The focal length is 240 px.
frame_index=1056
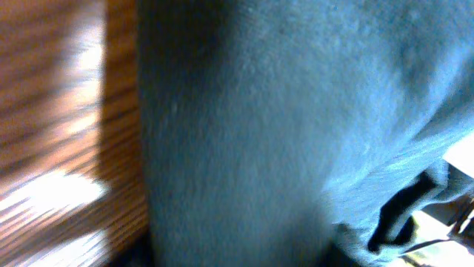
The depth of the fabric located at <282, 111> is 0.082 m.
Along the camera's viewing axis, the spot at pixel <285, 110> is 0.083 m out.
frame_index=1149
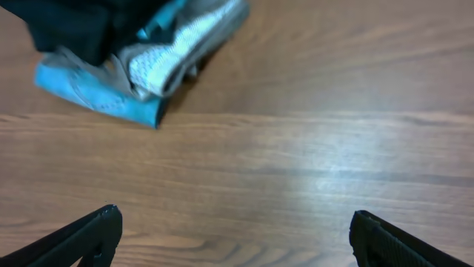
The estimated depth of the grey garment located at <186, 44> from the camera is 0.281 m.
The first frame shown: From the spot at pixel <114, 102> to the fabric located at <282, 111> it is 0.051 m.
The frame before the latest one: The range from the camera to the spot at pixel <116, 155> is 0.074 m.
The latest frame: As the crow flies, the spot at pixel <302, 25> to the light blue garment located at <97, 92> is 0.295 m.
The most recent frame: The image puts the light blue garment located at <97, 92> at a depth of 0.319 m.
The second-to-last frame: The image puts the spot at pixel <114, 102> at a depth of 0.066 m.
